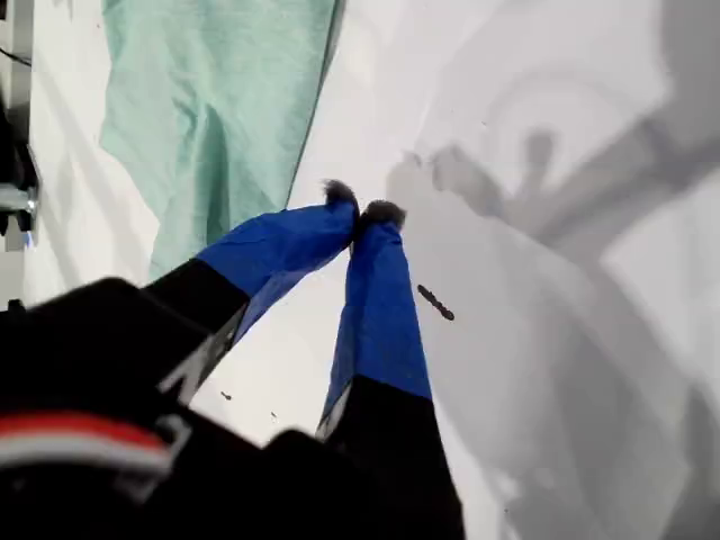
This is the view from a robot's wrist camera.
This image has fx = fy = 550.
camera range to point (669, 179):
143 millimeters
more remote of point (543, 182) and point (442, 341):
Point (442, 341)
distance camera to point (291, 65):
228 millimeters
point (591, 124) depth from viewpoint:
155 millimeters
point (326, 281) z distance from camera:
258 millimeters
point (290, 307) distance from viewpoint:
285 millimeters
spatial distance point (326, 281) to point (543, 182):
119 millimeters
